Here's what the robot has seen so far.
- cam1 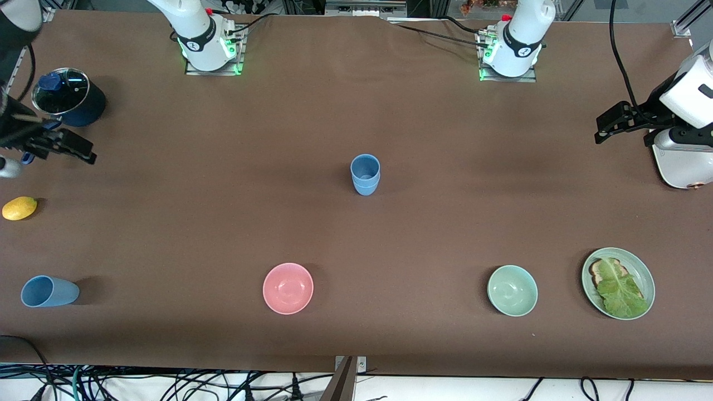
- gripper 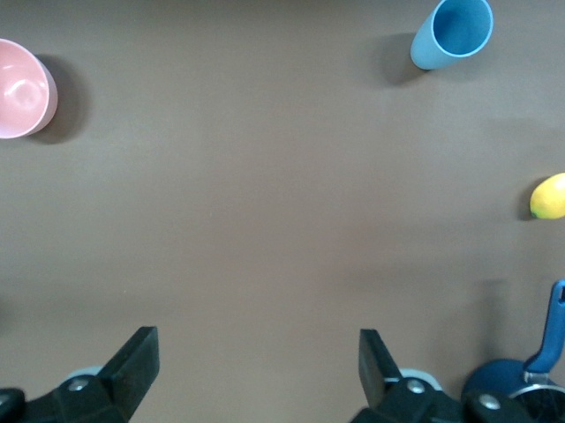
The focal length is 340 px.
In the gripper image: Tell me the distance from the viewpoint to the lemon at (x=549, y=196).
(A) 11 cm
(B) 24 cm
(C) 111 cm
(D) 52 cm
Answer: D
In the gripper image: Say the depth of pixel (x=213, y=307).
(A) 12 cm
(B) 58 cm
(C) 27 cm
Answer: B
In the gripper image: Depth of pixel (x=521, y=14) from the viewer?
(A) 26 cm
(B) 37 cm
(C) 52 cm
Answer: C
